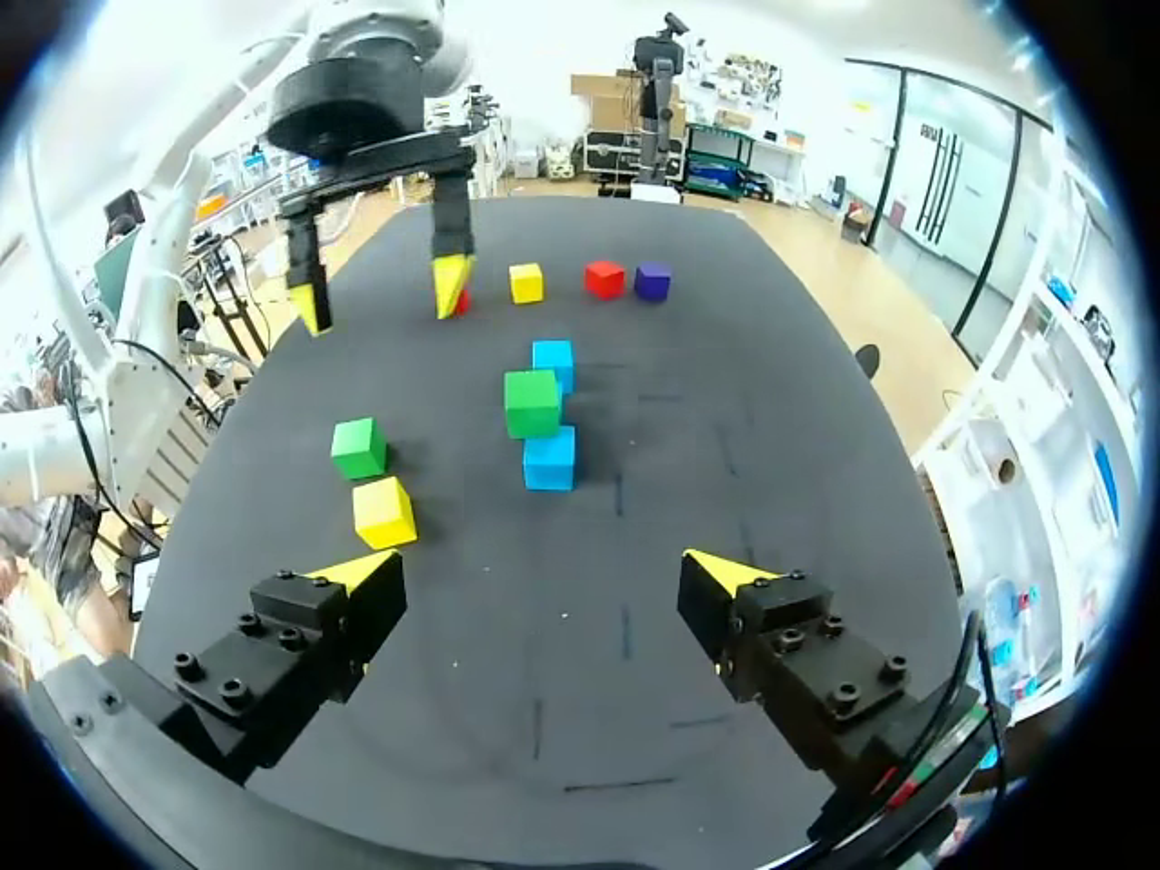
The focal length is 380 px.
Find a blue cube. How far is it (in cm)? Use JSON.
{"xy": [550, 457], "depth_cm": 22.5}
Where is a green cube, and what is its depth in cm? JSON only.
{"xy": [530, 390], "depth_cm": 22.0}
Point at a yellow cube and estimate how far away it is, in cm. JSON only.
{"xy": [385, 517], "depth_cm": 19.7}
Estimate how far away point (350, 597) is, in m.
0.069
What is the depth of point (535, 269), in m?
0.375
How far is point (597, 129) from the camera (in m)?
2.779
